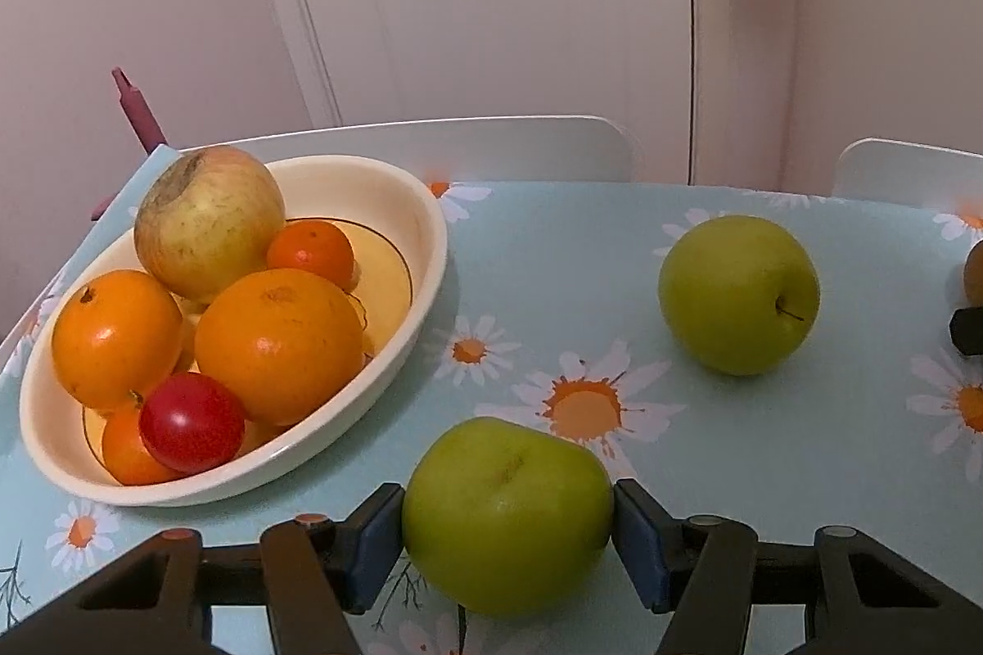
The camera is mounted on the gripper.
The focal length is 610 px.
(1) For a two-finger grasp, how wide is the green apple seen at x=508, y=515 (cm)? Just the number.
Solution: 4.7
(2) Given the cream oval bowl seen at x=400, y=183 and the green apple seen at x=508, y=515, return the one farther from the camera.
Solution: cream oval bowl
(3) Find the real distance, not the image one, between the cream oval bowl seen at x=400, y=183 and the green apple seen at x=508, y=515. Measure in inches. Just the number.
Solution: 7.1
